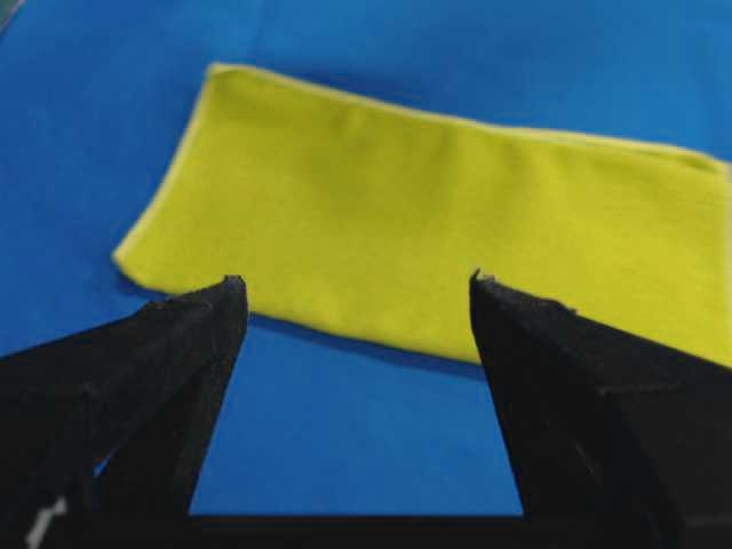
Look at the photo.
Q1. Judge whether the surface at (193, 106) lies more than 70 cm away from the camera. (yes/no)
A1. No

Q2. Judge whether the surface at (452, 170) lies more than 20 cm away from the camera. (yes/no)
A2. Yes

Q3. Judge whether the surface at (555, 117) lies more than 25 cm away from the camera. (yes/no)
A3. Yes

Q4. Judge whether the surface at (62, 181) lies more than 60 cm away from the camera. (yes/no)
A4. No

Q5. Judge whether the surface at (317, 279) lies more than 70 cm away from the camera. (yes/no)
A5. No

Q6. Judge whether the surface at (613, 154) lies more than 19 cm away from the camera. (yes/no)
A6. Yes

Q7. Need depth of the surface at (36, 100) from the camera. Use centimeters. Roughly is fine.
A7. 40

